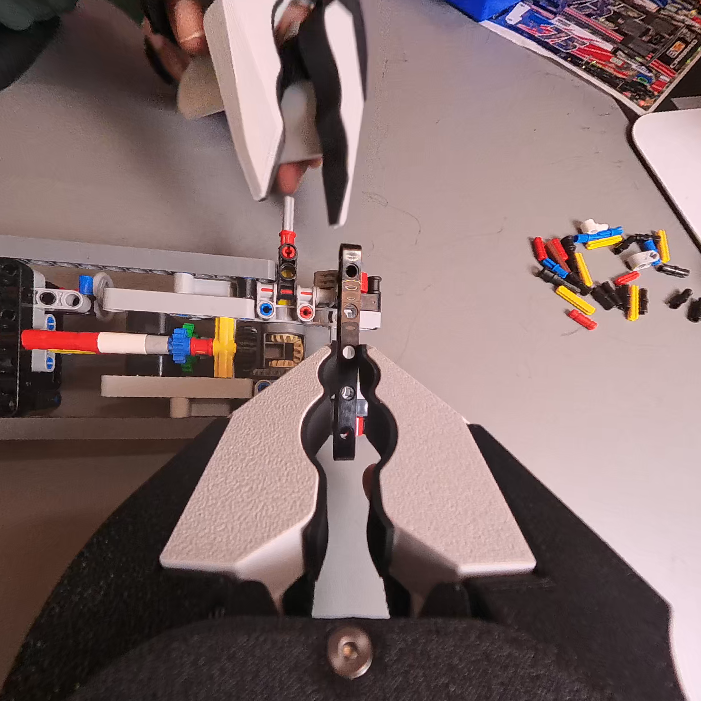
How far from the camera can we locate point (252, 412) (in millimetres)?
97

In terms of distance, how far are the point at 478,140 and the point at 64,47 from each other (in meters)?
0.29

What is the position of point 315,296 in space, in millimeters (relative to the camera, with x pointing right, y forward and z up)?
(-15, 160, 21)

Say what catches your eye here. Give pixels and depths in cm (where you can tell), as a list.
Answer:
- black perforated plastic beam (348,347): 14.3 cm
- worktop (513,421): 19.1 cm
- red bush (288,237): 16.6 cm
- printed sheet (611,27): 35.2 cm
- long multicoloured brick chassis (104,322)

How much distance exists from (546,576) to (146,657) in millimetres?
60

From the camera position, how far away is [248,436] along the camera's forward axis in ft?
0.29

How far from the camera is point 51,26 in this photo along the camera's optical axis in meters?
0.29

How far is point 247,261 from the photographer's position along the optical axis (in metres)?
0.16

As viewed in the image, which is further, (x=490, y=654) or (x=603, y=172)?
(x=603, y=172)

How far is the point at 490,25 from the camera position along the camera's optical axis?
1.109 feet

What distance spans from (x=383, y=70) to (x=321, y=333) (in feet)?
0.74

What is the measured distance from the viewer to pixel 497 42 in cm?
33.0

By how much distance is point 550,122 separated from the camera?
0.29m

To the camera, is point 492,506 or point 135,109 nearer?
point 492,506

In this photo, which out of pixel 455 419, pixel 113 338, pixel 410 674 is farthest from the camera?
pixel 113 338

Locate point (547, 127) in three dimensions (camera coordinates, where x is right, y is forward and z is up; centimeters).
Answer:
(14.2, 29.1, 15.9)

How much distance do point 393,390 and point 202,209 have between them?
188mm

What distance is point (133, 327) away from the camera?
154 mm
